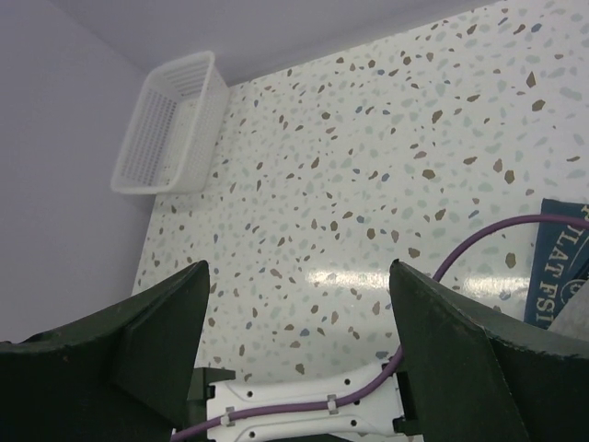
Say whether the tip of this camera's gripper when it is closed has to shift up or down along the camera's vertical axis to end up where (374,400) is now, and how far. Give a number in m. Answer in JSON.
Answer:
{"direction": "down", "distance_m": 0.135}

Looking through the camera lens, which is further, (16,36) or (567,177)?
(16,36)

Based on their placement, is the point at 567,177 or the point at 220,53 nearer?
the point at 567,177

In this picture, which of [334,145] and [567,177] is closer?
[567,177]

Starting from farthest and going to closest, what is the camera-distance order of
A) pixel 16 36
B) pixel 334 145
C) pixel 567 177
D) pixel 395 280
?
1. pixel 16 36
2. pixel 334 145
3. pixel 567 177
4. pixel 395 280

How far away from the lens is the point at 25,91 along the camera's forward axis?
742mm

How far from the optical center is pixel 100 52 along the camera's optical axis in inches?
34.38

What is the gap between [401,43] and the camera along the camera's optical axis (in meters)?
0.667

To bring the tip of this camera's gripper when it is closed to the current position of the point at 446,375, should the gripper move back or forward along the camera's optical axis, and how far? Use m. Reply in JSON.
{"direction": "back", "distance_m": 0.059}

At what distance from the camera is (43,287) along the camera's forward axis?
2.501 feet

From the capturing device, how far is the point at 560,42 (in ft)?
1.699

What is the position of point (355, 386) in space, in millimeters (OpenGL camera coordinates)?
(48, -144, -324)

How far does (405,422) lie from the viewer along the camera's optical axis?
1.004 ft

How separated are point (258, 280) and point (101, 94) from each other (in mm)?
618

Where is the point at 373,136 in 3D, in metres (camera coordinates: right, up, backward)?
(0.127, 0.159, -0.642)

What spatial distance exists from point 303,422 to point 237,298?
39.8 centimetres

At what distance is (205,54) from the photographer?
82.1 cm

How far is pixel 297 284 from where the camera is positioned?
636 mm

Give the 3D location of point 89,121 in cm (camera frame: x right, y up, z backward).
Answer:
(-50.3, 25.0, -85.0)

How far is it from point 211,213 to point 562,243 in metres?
0.645

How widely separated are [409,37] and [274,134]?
0.319 meters

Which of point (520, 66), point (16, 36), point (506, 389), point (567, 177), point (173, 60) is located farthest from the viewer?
point (173, 60)

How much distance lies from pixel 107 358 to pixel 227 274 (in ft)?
2.202

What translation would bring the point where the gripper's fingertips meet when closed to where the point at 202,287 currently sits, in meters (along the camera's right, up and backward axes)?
(-0.036, -0.005, 0.012)

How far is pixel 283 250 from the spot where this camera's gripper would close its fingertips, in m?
0.526

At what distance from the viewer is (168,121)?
983mm

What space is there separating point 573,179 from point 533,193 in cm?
4.8
